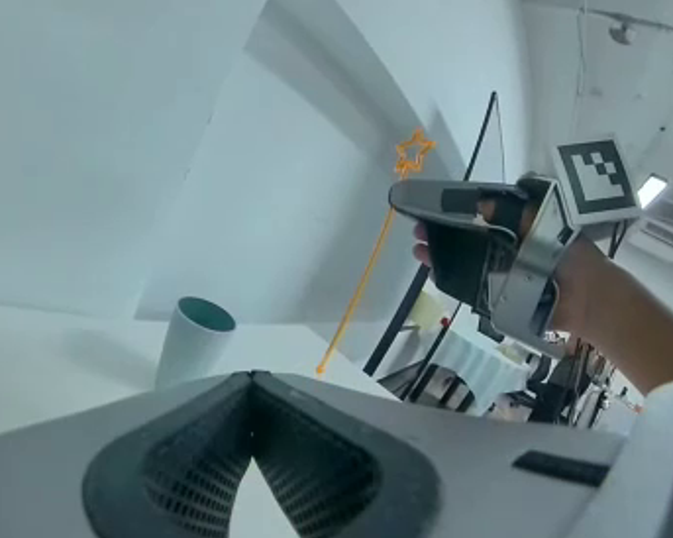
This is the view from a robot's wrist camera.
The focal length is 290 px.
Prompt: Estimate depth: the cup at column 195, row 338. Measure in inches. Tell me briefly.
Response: The cup at column 195, row 338 sits 11.6 inches from the camera.

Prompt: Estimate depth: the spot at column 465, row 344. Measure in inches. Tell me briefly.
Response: The spot at column 465, row 344 sits 87.1 inches from the camera.

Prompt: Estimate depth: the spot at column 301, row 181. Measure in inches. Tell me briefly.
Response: The spot at column 301, row 181 sits 31.3 inches from the camera.

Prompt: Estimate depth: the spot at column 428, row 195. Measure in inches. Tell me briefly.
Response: The spot at column 428, row 195 sits 9.9 inches from the camera.

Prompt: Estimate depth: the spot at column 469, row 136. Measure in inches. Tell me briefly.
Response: The spot at column 469, row 136 sits 52.2 inches from the camera.

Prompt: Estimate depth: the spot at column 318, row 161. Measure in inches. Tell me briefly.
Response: The spot at column 318, row 161 sits 32.0 inches from the camera.

